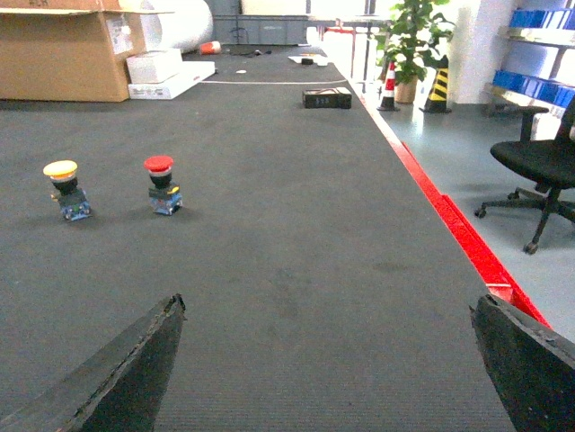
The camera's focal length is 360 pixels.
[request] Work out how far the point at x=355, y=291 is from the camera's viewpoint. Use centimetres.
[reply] 39.7 centimetres
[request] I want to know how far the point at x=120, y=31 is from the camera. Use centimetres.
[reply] 110.9 centimetres
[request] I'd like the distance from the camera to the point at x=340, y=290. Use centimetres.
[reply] 39.8 centimetres
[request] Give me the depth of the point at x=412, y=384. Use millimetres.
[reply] 301 millimetres
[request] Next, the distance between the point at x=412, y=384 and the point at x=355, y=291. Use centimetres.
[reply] 11.8 centimetres
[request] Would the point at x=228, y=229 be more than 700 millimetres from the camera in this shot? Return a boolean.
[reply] false
